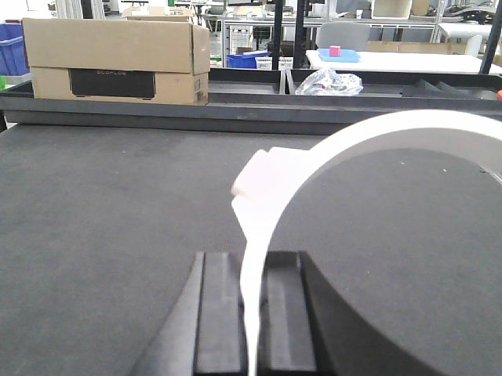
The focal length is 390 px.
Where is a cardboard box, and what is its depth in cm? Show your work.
Pixel: (110, 59)
Opposite edges: (114, 100), (117, 20)
Span in pixels = sqrt((117 - 114)**2 + (100 - 20)**2) = 80 px
Real span ~ 21.9 cm
Distance = focal length * real span / span in pixels = 390 * 21.9 / 80 = 106.8 cm
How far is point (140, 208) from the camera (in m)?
0.72
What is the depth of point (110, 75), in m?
1.09
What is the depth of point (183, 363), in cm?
7.3
